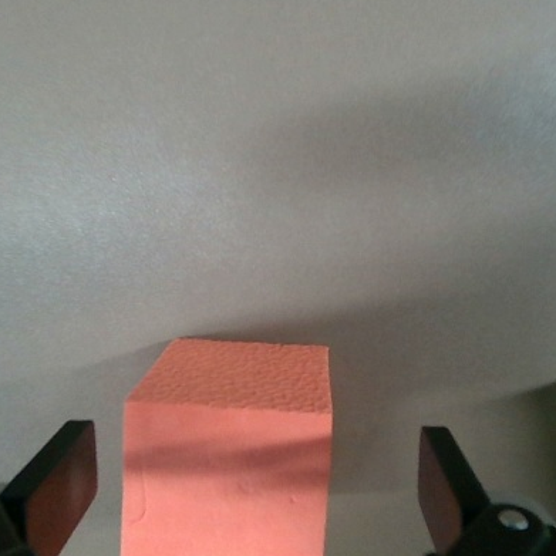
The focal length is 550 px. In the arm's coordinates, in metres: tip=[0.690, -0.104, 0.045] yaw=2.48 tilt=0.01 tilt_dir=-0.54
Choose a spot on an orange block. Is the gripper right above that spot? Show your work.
Orange block: at (229, 418)
Where the gripper would land: (258, 454)
Offset right in the image ≈ -0.008 m
Offset up in the image ≈ 0.015 m
Image right, in the arm's axes = (cos(yaw), sin(yaw)) = (cos(2.48), sin(2.48)) = (-0.789, 0.614)
Image up, in the arm's axes = (-sin(yaw), cos(yaw)) = (-0.614, -0.789)
Move = offset right * image right + offset up * image up = -0.008 * (-0.789, 0.614) + 0.015 * (-0.614, -0.789) = (-0.003, -0.017) m
New position = tip + move = (0.690, -0.104) + (-0.003, -0.017) = (0.687, -0.121) m
Distance to move = sqrt((-0.003)^2 + (-0.017)^2) = 0.017 m
Lined up (within 0.02 m)? 0.017 < 0.02, so yes
